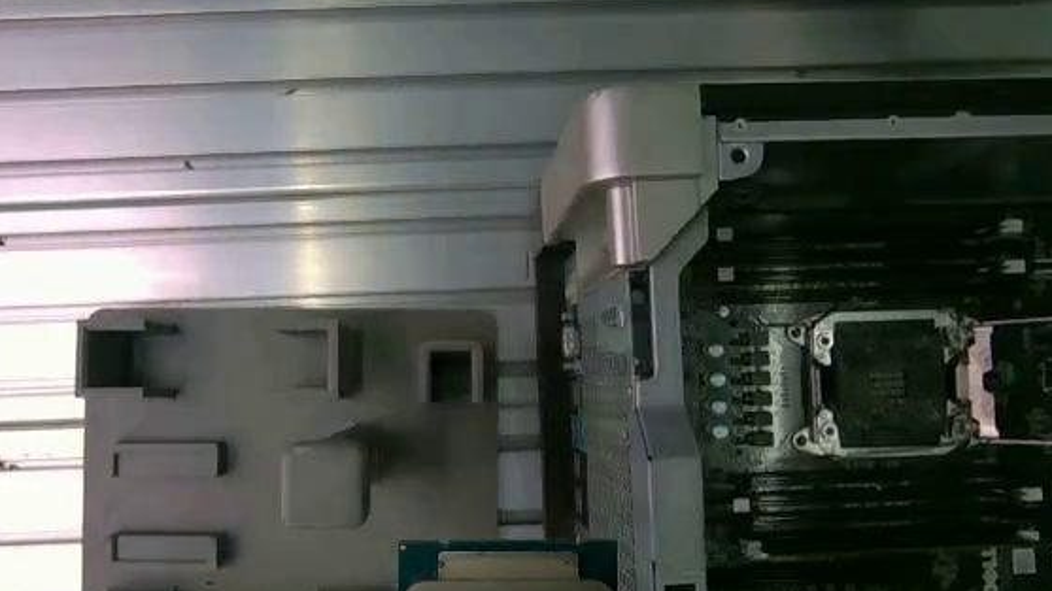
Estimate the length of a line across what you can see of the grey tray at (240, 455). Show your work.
Real span ≈ 21.9 cm
Edge pixels: (83, 507), (499, 502)
Span in the image = √((499 − 83)² + (507 − 502)²) = 416 px
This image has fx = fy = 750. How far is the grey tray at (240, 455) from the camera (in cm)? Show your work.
Distance from the camera = focal length × real span / span in the image = 750 × 21.9 / 416 = 39.5 cm
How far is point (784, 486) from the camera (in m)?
0.38
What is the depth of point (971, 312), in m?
0.39
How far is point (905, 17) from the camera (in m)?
0.42
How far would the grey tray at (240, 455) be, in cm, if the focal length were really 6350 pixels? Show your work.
Distance from the camera = focal length × real span / span in the image = 6350 × 21.9 / 416 = 334.3 cm
